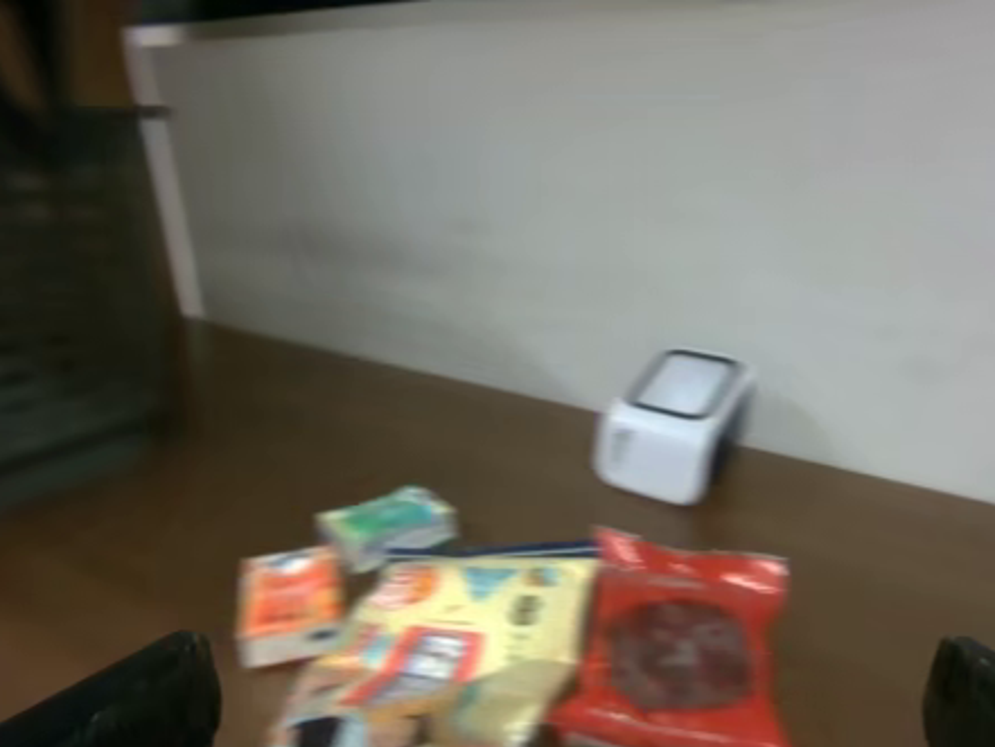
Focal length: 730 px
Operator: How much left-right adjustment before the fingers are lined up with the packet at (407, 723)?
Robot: Left by 6.4 centimetres.
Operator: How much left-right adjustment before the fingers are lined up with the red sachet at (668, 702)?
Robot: Right by 4.5 centimetres.
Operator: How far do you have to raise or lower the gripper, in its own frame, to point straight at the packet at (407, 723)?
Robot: Down by 16.0 centimetres.
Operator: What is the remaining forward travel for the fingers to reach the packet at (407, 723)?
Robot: 13.4 centimetres.
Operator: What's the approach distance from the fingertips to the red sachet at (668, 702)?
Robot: 17.6 centimetres.
